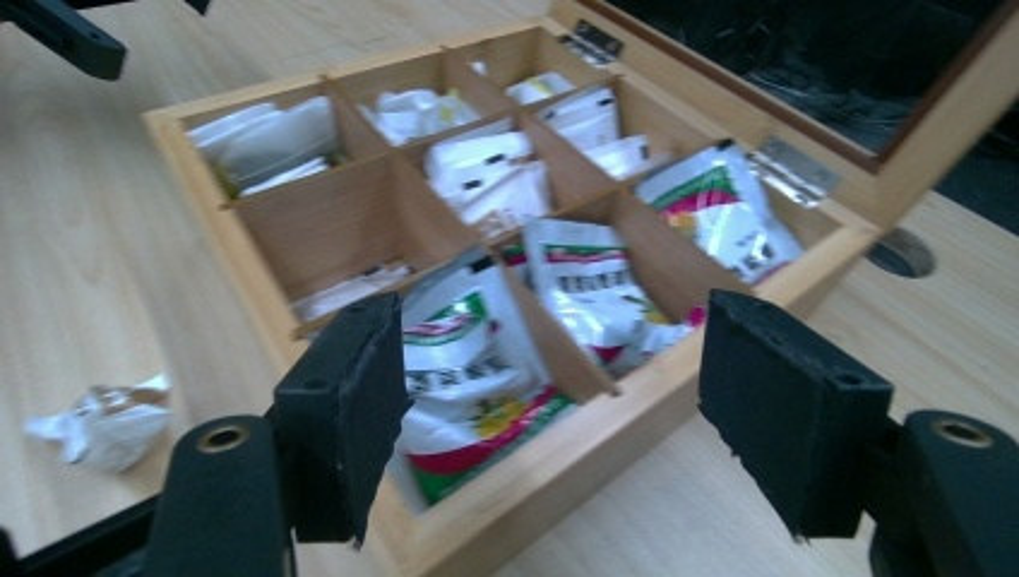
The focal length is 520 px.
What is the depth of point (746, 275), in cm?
22.5
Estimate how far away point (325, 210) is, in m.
0.222
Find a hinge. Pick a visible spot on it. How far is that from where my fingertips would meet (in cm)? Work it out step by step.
Where the fingertips would meet: at (549, 328), depth ≈ 11.2 cm
Hinge: at (791, 171), depth ≈ 23.9 cm
Ahead = object depth - fingertip depth = 23.9 - 11.2 = 12.7 cm
Right of the fingertips ≈ 12.2 cm
Down from the fingertips ≈ -6.3 cm
Distance = √(ahead² + right² + down²) = √(12.7² + 12.2² + (-6.3)²) = 18.7 cm
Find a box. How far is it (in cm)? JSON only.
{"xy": [301, 234], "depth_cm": 22.3}
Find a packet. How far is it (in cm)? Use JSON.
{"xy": [705, 195], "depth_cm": 24.0}
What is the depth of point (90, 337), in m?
0.239
